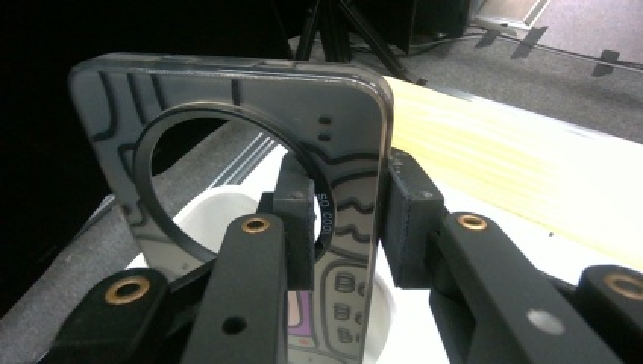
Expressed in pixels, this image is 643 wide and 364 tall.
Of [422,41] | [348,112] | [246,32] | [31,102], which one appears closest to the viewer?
[348,112]

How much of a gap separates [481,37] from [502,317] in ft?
5.118

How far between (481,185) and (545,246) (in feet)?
0.211

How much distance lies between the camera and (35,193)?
0.835 metres

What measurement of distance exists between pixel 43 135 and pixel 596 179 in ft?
3.399

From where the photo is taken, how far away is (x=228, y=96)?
0.087 metres

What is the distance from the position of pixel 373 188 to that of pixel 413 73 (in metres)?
1.320

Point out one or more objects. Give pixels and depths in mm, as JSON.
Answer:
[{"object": "phone case", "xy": [229, 152], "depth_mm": 1150}]

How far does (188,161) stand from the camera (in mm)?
1155

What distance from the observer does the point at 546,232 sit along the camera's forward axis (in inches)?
7.95

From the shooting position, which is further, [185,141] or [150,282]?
[185,141]

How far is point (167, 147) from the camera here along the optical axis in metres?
1.017

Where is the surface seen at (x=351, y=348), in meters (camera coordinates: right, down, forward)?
(0.011, 0.062, 0.123)

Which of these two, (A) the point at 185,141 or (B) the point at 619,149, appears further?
(A) the point at 185,141

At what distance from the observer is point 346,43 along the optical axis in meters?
1.316

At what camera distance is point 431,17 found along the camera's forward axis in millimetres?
1290

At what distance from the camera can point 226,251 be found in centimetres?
6.6

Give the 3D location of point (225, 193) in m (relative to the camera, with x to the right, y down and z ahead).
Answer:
(-0.041, 0.005, 0.141)
